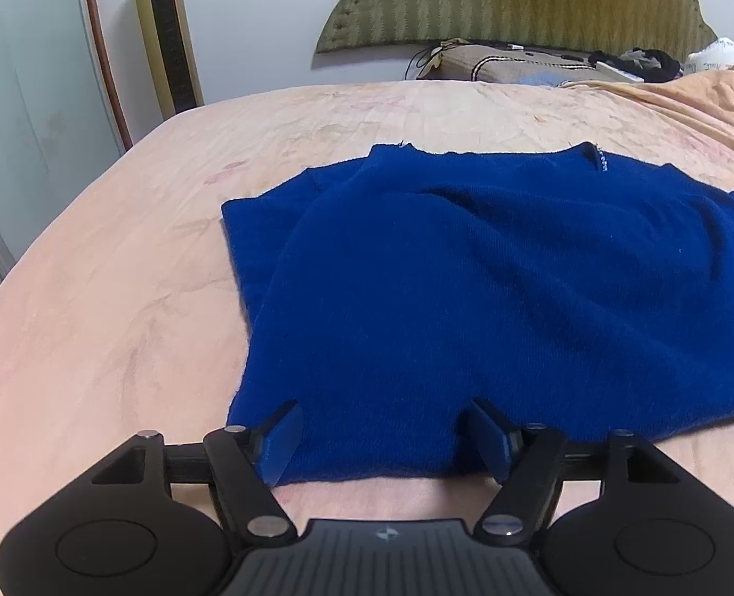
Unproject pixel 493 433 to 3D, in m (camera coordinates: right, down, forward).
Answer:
(0.038, 0.041, 0.111)

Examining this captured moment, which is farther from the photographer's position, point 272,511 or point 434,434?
point 434,434

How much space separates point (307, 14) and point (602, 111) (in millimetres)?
1041

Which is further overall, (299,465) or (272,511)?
(299,465)

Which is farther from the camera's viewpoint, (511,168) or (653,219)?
(511,168)

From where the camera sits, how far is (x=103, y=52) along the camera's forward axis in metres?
0.96

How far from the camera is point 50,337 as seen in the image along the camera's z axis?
0.21m

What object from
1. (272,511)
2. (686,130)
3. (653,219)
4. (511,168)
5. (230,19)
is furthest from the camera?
(230,19)

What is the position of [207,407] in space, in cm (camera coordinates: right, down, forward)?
(-7.6, 5.1, 17.2)

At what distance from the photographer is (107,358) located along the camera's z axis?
0.20 metres

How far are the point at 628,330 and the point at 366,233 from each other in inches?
6.10

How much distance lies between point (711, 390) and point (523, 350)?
101mm

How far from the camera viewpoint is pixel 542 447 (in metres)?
0.09

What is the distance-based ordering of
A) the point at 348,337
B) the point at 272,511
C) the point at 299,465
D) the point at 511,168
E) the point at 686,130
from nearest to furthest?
the point at 272,511
the point at 299,465
the point at 348,337
the point at 511,168
the point at 686,130

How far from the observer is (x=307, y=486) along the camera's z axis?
0.14 m

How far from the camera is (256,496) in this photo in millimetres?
69

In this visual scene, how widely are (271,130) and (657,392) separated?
1.505 ft

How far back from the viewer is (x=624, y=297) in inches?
7.33

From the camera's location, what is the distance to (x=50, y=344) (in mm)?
208

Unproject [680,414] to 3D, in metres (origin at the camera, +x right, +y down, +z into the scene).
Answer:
(0.139, 0.051, 0.131)

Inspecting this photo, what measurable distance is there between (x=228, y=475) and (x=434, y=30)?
1464 millimetres

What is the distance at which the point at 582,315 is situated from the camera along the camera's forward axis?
0.17m

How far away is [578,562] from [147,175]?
48.1 cm
